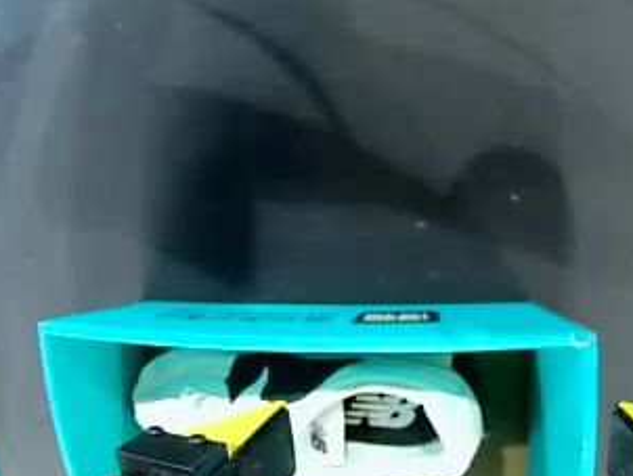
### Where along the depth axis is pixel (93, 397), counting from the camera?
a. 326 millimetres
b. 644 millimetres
a

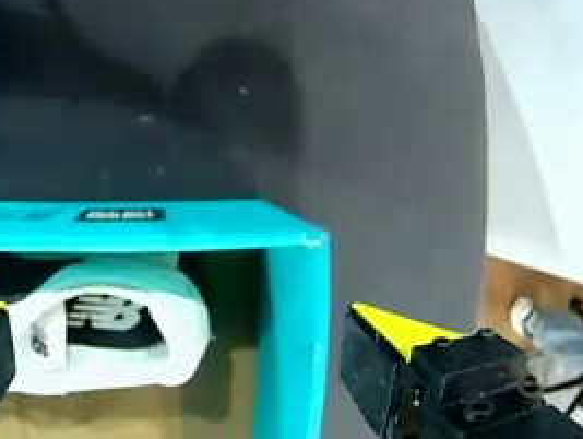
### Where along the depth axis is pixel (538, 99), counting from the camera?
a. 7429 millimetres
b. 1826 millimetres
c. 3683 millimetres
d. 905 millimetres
d

